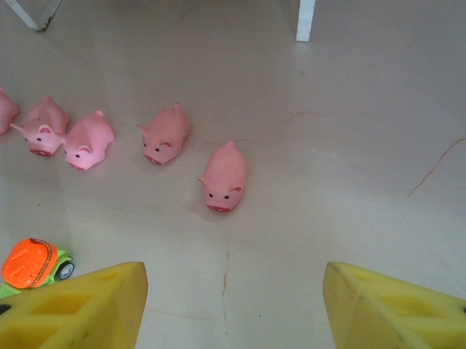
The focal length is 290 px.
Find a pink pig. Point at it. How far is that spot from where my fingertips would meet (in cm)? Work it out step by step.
Where the fingertips would meet: pixel (235, 276), depth ≈ 9.4 cm
Pink pig: pixel (223, 177), depth ≈ 19.7 cm
Ahead = object depth − fingertip depth = 19.7 − 9.4 = 10.3 cm
Right of the fingertips ≈ -0.7 cm
Down from the fingertips ≈ -3.1 cm
Straight-line distance = √(ahead² + right² + down²) = √(10.3² + (-0.7)² + (-3.1)²) = 10.8 cm
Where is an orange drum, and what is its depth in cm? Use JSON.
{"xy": [28, 265], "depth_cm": 18.0}
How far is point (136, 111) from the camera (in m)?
0.26
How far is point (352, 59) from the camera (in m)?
0.25
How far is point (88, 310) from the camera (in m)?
0.06
